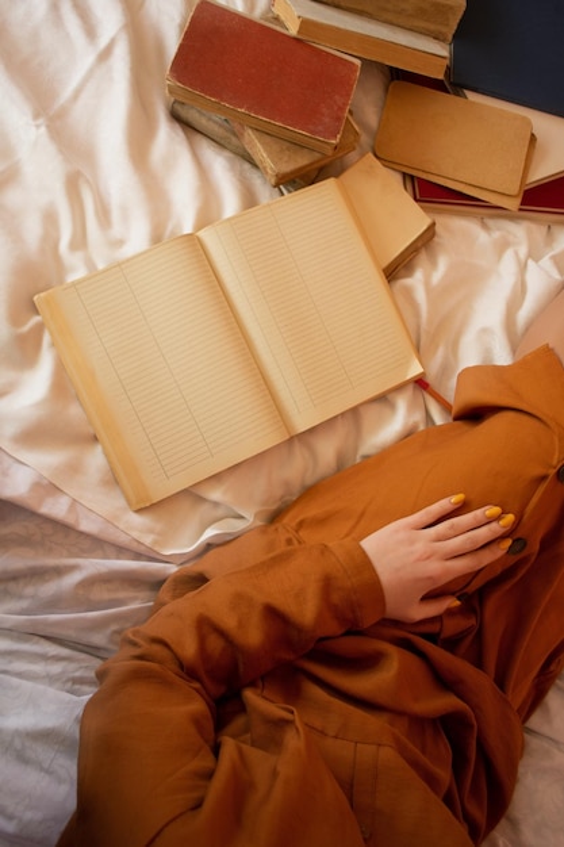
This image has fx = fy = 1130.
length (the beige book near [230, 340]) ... 0.38 m
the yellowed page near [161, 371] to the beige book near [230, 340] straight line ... 0.09 m
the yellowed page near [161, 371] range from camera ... 1.30 m
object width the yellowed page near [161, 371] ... 0.20 m
